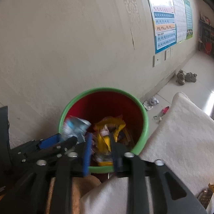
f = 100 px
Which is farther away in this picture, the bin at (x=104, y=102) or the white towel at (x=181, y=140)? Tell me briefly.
Probably the bin.

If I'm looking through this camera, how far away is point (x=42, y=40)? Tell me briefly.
20.6 cm from the camera.

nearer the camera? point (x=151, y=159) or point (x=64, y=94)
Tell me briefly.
Looks like point (x=151, y=159).

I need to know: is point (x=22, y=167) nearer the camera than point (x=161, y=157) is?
Yes

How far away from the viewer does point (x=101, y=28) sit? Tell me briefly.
About 28.2 cm.

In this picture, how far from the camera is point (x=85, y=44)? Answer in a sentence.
The camera is 29.5 cm from point (x=85, y=44).

